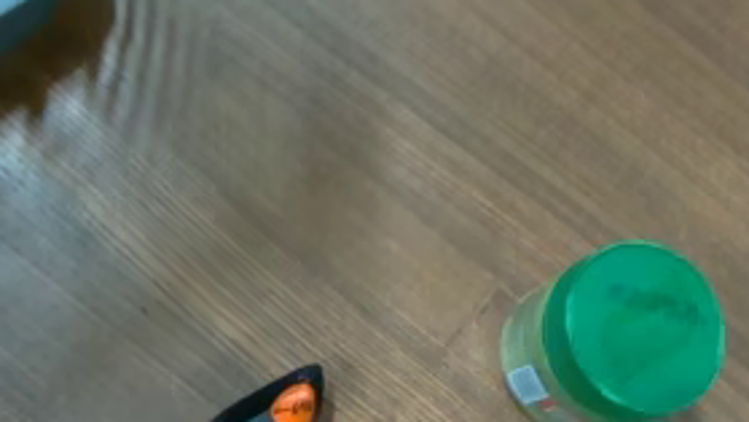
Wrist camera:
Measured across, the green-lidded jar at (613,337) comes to 62 mm.
